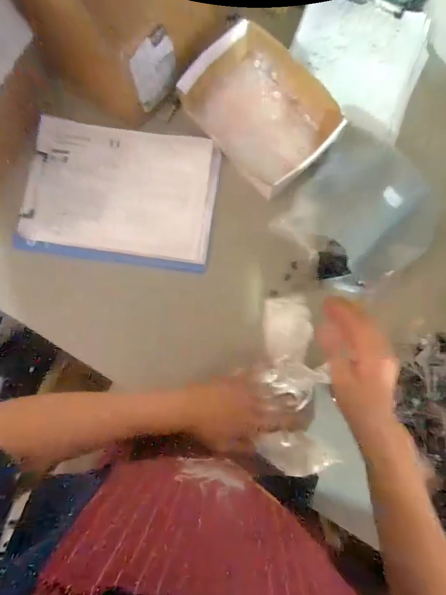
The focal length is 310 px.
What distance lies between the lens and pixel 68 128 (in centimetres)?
50.2

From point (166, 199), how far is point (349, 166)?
0.990 ft

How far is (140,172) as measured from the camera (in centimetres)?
52.6

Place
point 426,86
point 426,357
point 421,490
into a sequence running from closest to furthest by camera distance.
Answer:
point 421,490 → point 426,357 → point 426,86

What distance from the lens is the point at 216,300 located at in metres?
0.531

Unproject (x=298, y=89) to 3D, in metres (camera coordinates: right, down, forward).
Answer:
(0.123, -0.342, 0.501)

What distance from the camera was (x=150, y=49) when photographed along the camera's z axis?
43.9 cm

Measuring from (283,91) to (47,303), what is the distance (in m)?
0.507

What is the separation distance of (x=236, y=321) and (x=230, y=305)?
0.096 feet

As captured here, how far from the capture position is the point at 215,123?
1.732ft

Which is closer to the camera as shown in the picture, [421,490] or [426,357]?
[421,490]

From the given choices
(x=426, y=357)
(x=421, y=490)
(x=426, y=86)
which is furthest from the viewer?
(x=426, y=86)

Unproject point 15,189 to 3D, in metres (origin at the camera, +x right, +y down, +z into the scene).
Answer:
(-0.327, -0.170, 0.481)

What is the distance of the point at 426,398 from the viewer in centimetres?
46.6

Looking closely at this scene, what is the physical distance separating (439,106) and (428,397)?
0.566 m

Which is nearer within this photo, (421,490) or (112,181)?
(421,490)

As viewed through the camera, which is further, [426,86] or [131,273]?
[426,86]

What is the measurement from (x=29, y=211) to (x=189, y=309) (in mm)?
300

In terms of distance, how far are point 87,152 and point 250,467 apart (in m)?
0.561

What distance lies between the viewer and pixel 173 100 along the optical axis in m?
0.498

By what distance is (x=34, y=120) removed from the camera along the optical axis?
0.477m

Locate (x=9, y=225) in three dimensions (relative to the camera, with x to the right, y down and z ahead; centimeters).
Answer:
(-33.0, -11.2, 47.3)

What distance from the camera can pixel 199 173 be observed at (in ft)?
1.664
